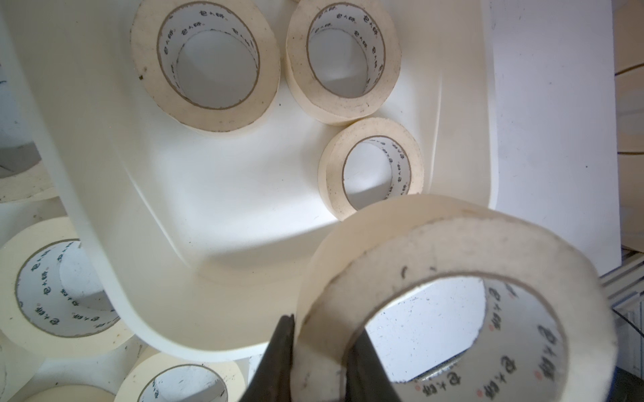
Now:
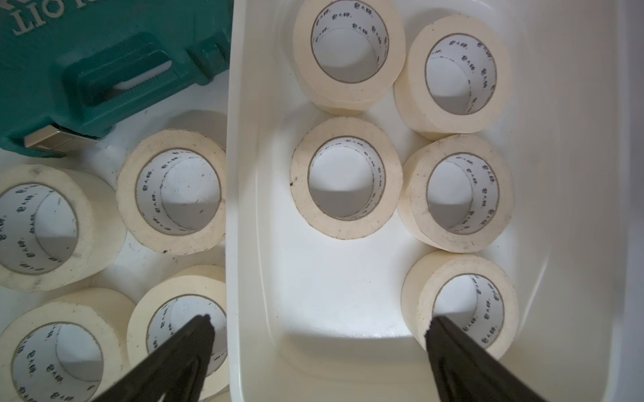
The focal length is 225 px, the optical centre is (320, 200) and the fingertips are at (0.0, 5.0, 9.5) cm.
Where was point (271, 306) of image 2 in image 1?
[175, 231]
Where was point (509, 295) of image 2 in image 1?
[412, 149]
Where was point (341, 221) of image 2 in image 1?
[219, 111]
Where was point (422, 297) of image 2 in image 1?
[328, 172]
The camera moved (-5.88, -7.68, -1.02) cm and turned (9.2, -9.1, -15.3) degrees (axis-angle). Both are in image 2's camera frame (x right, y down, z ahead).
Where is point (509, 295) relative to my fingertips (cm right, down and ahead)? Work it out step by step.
Same point in image 1: (412, 149)
Lens distortion: small, but non-square pixels can throw off triangulation
Depth by eye ~ 24.1 cm
Right of the camera ~ 20.3 cm
Down from the camera ~ 9.7 cm
Offset = (right, down, depth) - fingertips = (20.3, 9.7, 24.1) - (0.0, 5.0, 9.5) = (20.3, 4.7, 14.6) cm
Would the fingertips close on that exact spot? no
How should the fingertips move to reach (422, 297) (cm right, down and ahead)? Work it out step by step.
Same point in image 1: (328, 172)
Lens distortion: small, but non-square pixels can throw off triangulation
Depth by eye ~ 23.3 cm
Right of the camera ~ 10.5 cm
Down from the camera ~ 9.5 cm
Offset = (right, down, depth) - fingertips = (10.5, 9.5, 23.3) - (0.0, 5.0, 9.5) = (10.5, 4.5, 13.8) cm
Would the fingertips close on that exact spot? no
